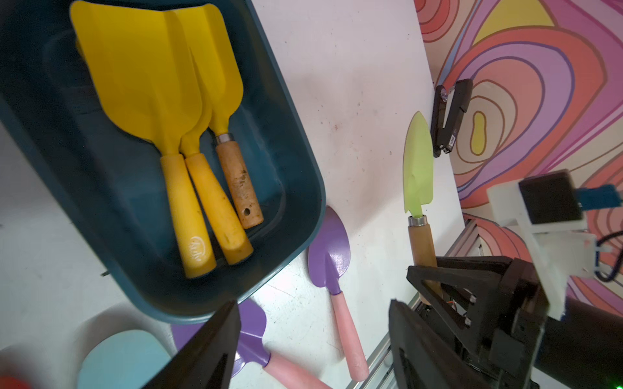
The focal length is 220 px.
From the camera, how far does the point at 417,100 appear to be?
440mm

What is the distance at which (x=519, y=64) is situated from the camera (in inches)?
16.22

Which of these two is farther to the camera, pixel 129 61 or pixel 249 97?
pixel 249 97

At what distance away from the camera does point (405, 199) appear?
0.235 metres

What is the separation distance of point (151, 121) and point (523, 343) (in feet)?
1.057

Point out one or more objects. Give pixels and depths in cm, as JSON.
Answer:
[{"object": "lime-green shovel", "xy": [418, 161], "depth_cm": 22.8}]

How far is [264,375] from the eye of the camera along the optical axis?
24.2 centimetres

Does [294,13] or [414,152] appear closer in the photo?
[414,152]

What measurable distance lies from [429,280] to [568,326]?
9.6 cm

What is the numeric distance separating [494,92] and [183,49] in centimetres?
56.7

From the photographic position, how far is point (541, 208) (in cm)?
16.1

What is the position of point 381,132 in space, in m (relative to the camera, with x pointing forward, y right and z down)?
(0.371, 0.118, -0.093)

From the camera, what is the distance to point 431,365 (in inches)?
2.48

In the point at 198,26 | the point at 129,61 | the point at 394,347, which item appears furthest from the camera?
the point at 198,26

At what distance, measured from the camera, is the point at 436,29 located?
49.2cm

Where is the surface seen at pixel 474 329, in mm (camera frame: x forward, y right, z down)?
(186, 139, 111)

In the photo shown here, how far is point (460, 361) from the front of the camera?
63mm

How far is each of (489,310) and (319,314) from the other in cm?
18.4
